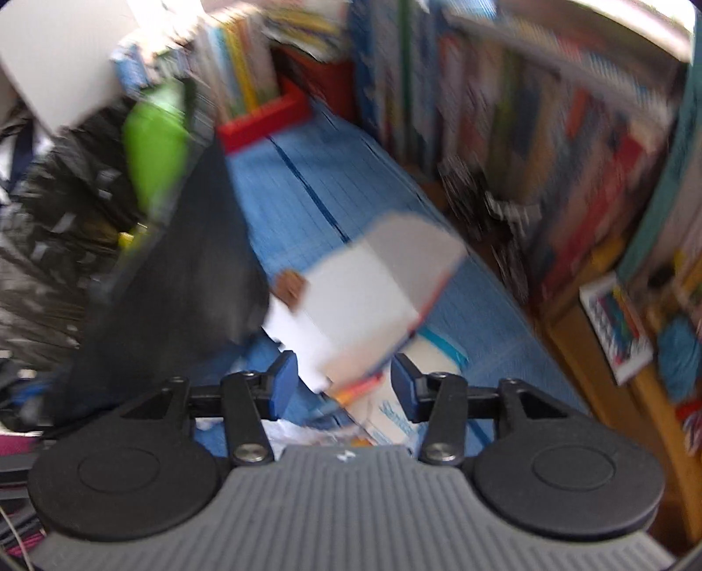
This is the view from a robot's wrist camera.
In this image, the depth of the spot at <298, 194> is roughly 0.426 m.
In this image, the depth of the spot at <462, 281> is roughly 0.331 m.
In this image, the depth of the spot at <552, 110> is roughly 0.196 m.
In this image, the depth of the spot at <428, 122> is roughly 0.344 m.
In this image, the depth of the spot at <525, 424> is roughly 0.061 m.
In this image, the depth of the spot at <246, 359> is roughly 0.320 m.
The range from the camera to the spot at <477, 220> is 0.324 m.
